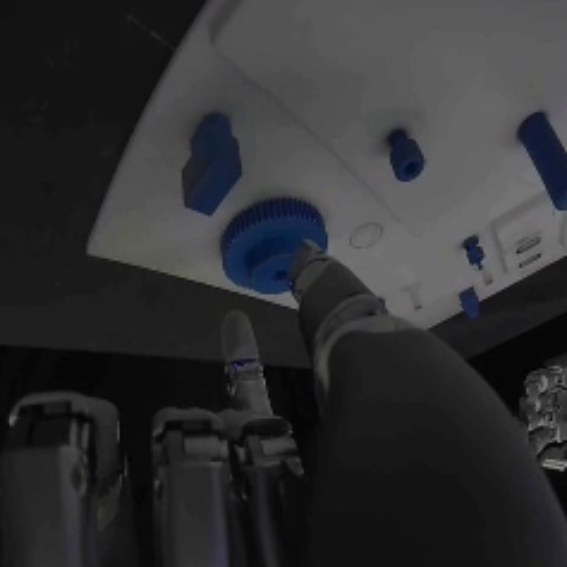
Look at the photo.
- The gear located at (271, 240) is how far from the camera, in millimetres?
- 169 millimetres
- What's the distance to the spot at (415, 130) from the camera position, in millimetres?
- 127 millimetres
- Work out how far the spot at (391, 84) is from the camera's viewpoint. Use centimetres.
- 11.0 centimetres
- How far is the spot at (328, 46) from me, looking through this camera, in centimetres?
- 9.6 centimetres
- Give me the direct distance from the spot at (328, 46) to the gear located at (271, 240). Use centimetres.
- 8.7 centimetres
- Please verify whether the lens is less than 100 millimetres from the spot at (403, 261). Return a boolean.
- false
